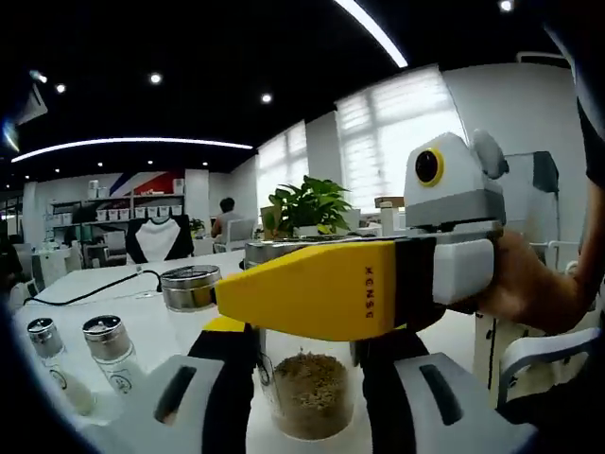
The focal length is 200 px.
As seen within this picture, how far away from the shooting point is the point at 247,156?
4467 millimetres

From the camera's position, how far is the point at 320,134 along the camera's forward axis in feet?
9.19

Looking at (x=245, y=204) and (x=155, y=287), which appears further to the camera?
(x=245, y=204)

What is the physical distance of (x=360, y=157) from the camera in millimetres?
2413

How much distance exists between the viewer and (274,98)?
9.088ft

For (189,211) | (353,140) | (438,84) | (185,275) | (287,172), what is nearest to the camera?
(185,275)

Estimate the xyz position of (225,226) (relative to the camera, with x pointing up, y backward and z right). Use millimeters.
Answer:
(-6, -2482, -1110)

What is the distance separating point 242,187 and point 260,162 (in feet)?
3.13

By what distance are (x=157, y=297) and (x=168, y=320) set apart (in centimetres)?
14.9

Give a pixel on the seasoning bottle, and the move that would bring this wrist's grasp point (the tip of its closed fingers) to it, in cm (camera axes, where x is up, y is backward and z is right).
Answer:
(308, 392), offset (-3.5, 4.9, 0.2)

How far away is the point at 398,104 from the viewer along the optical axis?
193.2 centimetres

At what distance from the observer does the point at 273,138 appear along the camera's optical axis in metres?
3.74

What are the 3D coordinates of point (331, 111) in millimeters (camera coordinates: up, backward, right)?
(1730, -2634, 335)

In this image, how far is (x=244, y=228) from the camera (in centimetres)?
255.2

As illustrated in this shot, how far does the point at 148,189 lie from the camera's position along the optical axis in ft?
11.98

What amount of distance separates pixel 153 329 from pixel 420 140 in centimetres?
248.2

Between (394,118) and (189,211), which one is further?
(189,211)

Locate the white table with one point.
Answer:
(123, 303)

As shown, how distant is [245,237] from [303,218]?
1911mm
